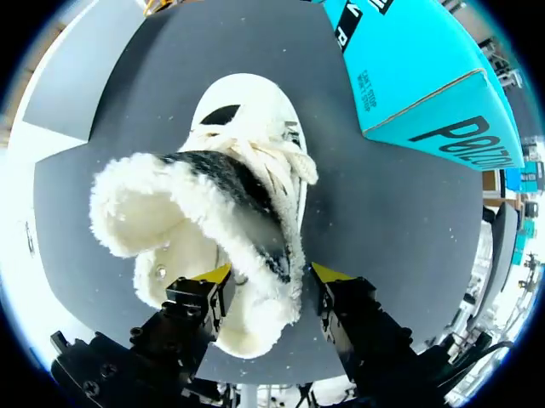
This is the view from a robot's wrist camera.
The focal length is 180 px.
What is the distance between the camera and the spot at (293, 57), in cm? ~16.5 cm
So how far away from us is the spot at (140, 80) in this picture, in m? ~0.152 m
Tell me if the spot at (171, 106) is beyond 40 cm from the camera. no
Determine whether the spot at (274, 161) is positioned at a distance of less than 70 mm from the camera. no
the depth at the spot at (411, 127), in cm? ~11.9 cm
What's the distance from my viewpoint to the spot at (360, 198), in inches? ~6.9 in
